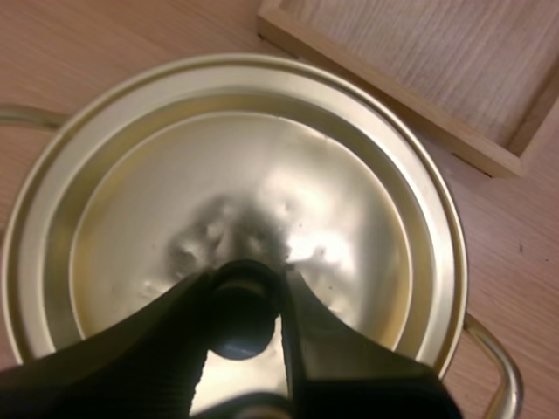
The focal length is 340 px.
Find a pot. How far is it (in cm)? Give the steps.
Location: (214, 161)
Opposite edges: (19, 194), (465, 246)
Apparent span = sqrt((465 - 19)^2 + (246 - 194)^2) = 449 px
True span ≈ 16.7 cm
Depth = focal length * true span / apparent span = 340 * 16.7 / 449 = 12.6 cm
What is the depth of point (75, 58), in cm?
18.0
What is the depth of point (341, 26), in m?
0.177
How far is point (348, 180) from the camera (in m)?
0.137
